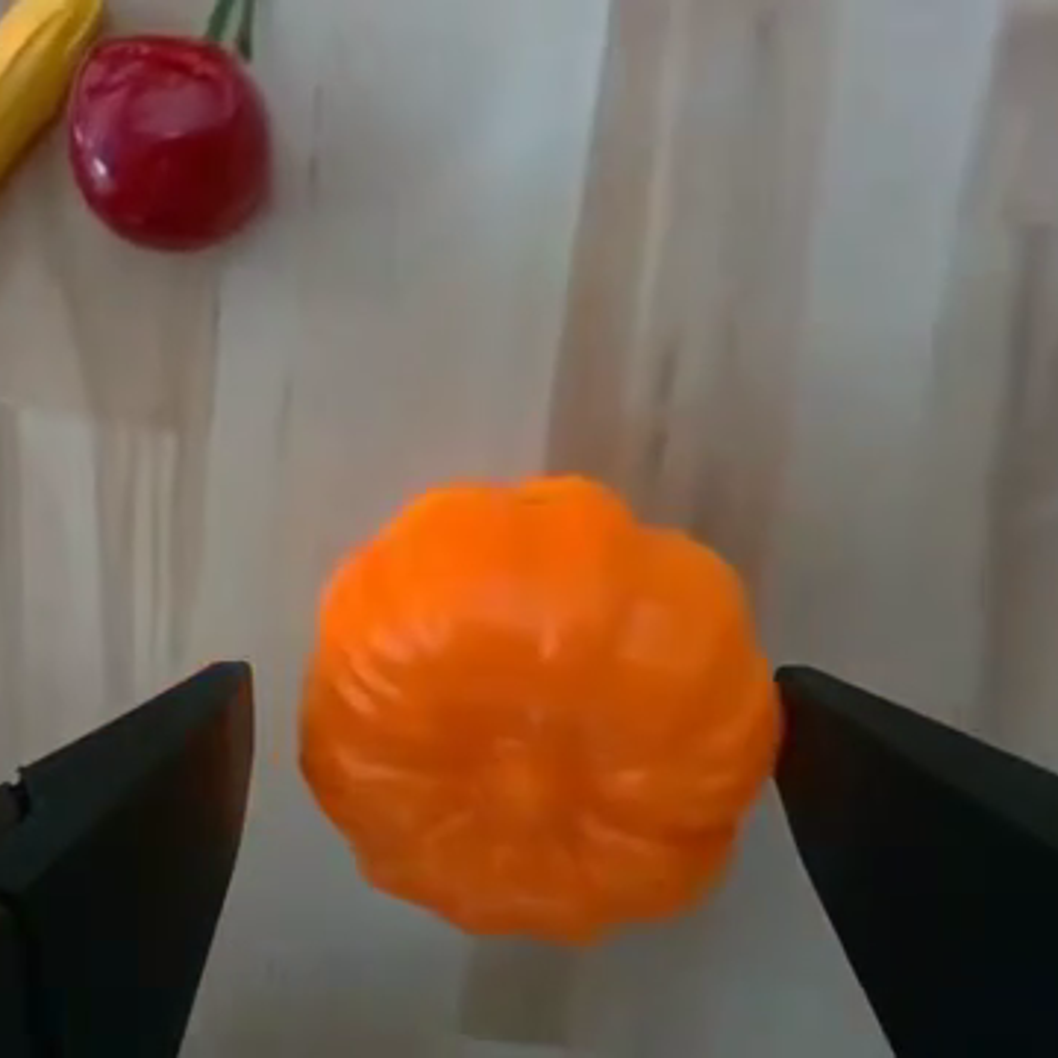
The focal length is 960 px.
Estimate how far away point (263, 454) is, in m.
0.124
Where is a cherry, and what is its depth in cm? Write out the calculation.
Location: (163, 139)
Endpoints: (70, 140), (265, 119)
Size in pixels = √((265 − 70)² + (140 − 119)²) = 196 px
Real size ≈ 2.1 cm
Distance from the camera = focal length × real size / size in pixels = 960 × 2.1 / 196 = 10.3 cm
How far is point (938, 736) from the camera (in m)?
0.085
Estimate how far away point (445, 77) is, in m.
0.114
